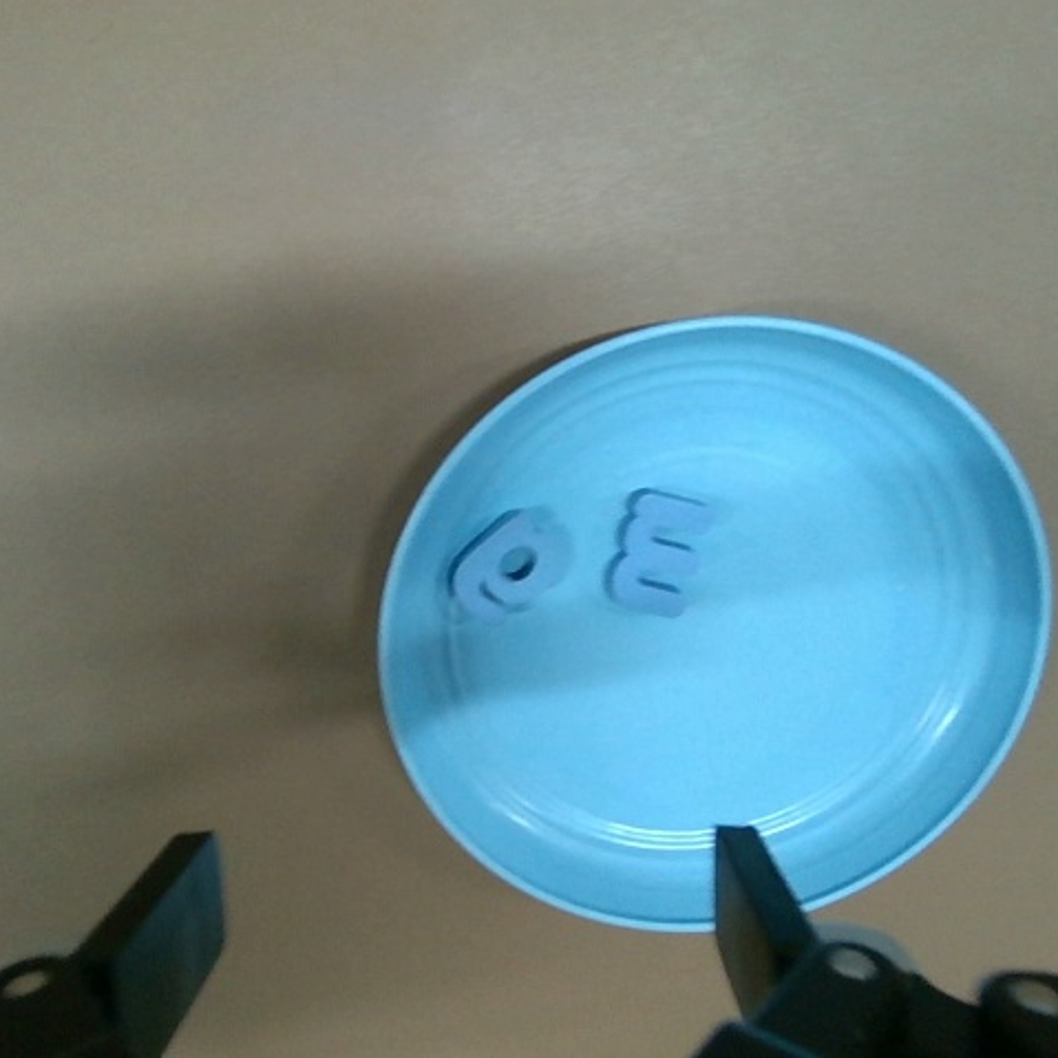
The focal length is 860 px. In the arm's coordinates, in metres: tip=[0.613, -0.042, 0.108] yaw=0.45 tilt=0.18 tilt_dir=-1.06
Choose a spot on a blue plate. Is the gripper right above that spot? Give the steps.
Blue plate: at (725, 577)
Where the gripper would land: (483, 626)
Gap right in the image ≈ 0.075 m
Gap up in the image ≈ 0.014 m
Image right, in the arm's axes = (cos(yaw), sin(yaw)) = (cos(0.45), sin(0.45)) = (0.900, 0.435)
Image up, in the arm's axes = (-sin(yaw), cos(yaw)) = (-0.435, 0.900)
Move = gap right × image right + gap up × image up = 0.075 × (0.900, 0.435) + 0.014 × (-0.435, 0.900) = (0.061, 0.045) m
New position = tip + move = (0.613, -0.042) + (0.061, 0.045) = (0.674, 0.003) m
Length of the move = √(0.061² + 0.045²) = 0.076 m
Lined up (within 0.02 m)? 0.076 ≥ 0.02, so no
